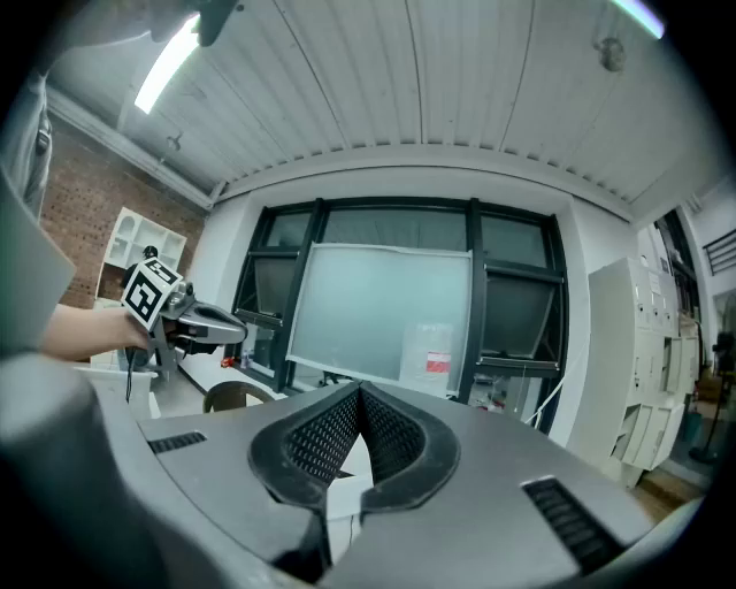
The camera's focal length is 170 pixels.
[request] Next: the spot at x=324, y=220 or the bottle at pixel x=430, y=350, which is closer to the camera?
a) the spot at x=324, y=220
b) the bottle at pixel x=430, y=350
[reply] b) the bottle at pixel x=430, y=350
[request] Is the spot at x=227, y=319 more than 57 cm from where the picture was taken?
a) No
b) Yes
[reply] a) No
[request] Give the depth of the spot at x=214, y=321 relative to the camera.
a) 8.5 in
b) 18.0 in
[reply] a) 8.5 in
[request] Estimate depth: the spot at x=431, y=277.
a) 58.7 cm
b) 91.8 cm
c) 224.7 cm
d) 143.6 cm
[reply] d) 143.6 cm
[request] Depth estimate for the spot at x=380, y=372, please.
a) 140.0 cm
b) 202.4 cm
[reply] a) 140.0 cm
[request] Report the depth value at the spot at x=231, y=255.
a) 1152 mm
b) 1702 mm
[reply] b) 1702 mm
